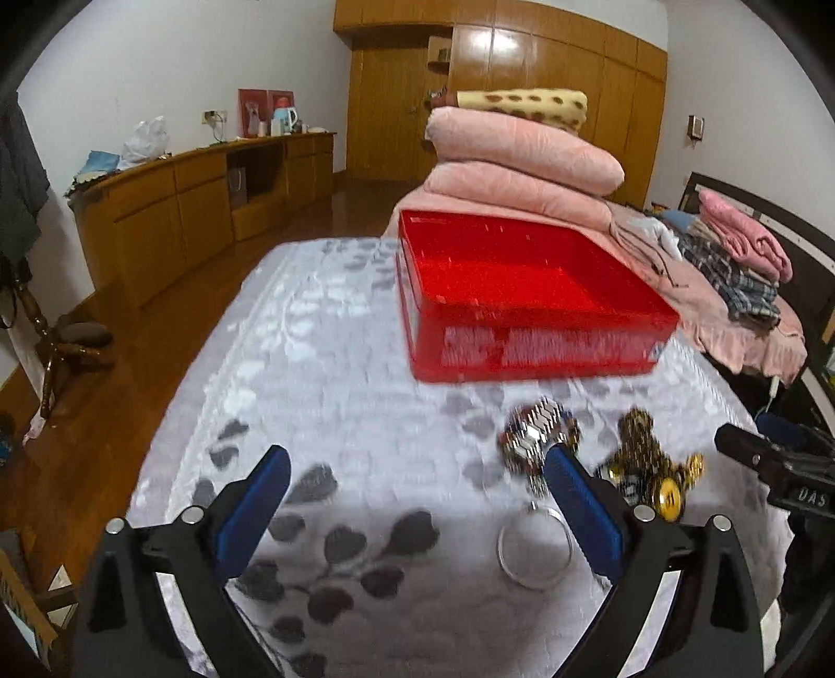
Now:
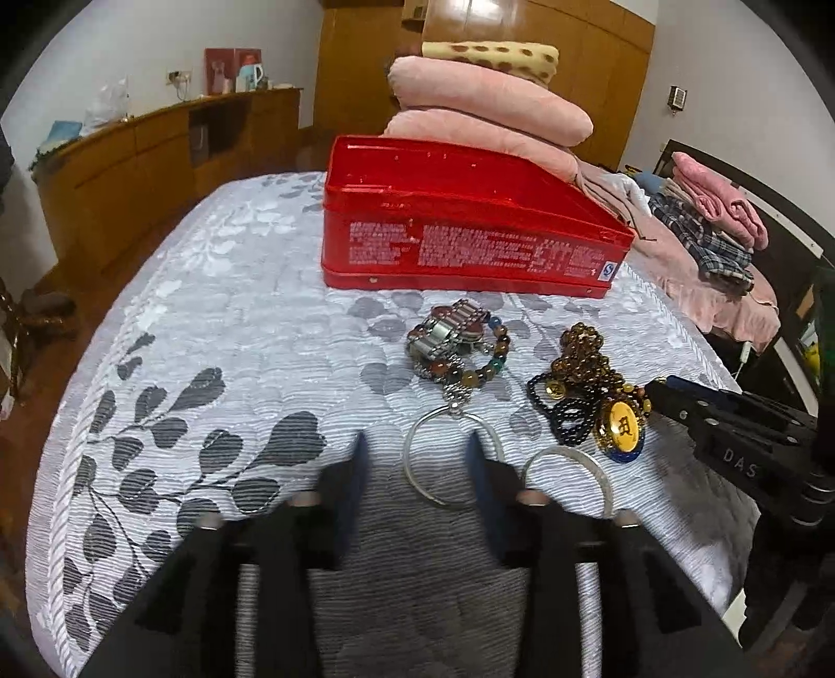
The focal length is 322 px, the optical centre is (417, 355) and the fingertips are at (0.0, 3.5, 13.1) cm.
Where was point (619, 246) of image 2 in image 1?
[667, 329]
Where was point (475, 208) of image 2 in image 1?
[552, 314]
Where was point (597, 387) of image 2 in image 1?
[649, 467]
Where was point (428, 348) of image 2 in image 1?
[524, 452]
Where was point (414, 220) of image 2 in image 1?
[502, 327]
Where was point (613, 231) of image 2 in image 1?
[663, 317]
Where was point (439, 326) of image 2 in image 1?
[531, 431]
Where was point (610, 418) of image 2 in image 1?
[659, 493]
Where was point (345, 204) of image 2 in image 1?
[440, 312]
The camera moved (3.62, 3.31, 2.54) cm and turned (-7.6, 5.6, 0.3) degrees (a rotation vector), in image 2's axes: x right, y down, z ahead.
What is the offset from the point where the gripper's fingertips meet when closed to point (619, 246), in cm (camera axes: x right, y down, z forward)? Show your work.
In image 1: (667, 329)
Lens distortion: too large to triangulate
Estimated depth ≈ 21.0 cm
Right of the camera ≈ 16.2 cm
Down from the camera ≈ -8.8 cm
Offset = (right, down, depth) - fingertips = (16.2, -8.8, 21.0) - (0.0, 3.5, 13.1) = (16.2, -12.3, 7.9) cm
Between the fingers? no
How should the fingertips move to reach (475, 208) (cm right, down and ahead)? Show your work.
In image 1: (552, 314)
Lens distortion: too large to triangulate
Estimated depth ≈ 17.3 cm
Right of the camera ≈ 3.4 cm
Down from the camera ≈ -8.7 cm
Offset = (right, down, depth) - fingertips = (3.4, -8.7, 17.3) - (0.0, 3.5, 13.1) = (3.4, -12.2, 4.2) cm
Between the fingers? no
